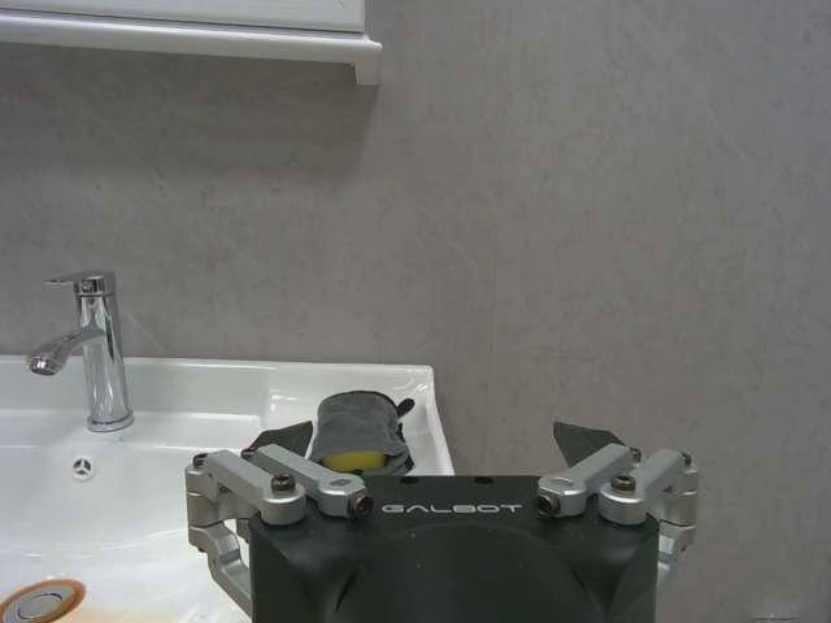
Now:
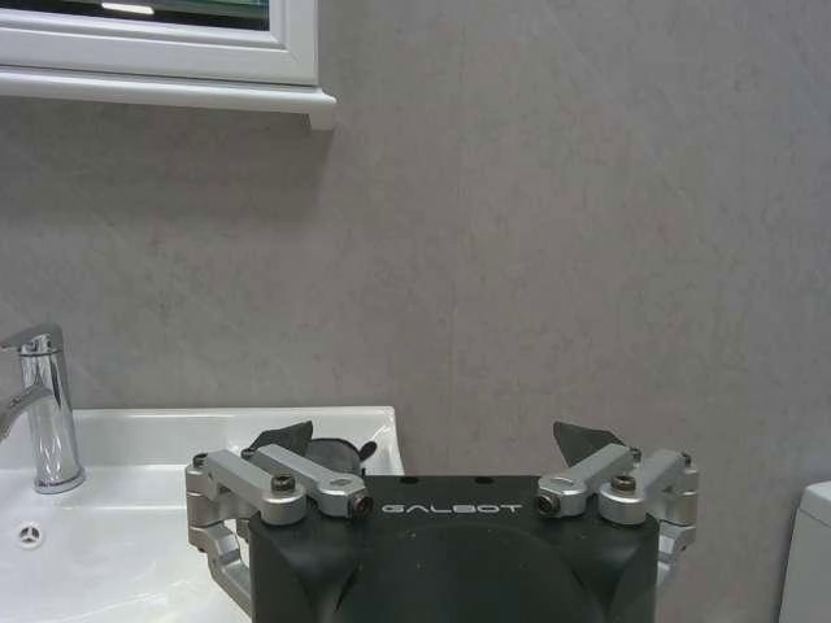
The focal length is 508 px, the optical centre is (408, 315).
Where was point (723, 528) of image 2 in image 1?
[778, 513]
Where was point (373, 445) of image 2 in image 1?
[411, 402]
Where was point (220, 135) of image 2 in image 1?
[267, 90]
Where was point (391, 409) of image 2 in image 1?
[430, 368]
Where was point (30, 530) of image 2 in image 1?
[83, 462]
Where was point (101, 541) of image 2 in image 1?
[147, 478]
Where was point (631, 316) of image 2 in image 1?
[682, 282]
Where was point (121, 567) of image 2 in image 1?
[164, 504]
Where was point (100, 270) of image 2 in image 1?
[152, 222]
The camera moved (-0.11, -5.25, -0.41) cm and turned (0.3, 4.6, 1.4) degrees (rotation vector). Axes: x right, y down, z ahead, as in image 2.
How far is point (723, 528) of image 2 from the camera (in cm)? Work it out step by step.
In image 1: (778, 513)
Lens distortion: small
Without the rotation = (778, 513) rotated by (-0.3, -4.6, -1.4) degrees = (724, 497)
Disparity in y = 497 - 528 = -31 px
Pixels from centre = 497 - 315 = 182 px
Depth = (focal length * move down - pixels from centre * move ahead) / disparity = (508 * (-5.25) - 182 * (-0.41)) / (-31) = (-2667 - (-74.62)) / (-31) = -2592.38 / (-31) = 83.6 cm
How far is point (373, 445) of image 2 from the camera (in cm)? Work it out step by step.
In image 1: (411, 402)
Lens distortion: small
Without the rotation = (411, 402) rotated by (-0.3, -4.6, -1.4) degrees = (372, 405)
Disparity in y = 405 - 445 = -40 px
Pixels from centre = 405 - 315 = 90 px
Depth = (focal length * move down - pixels from centre * move ahead) / disparity = (508 * (-5.25) - 90 * (-0.41)) / (-40) = (-2667 - (-36.9)) / (-40) = -2630.1 / (-40) = 65.8 cm
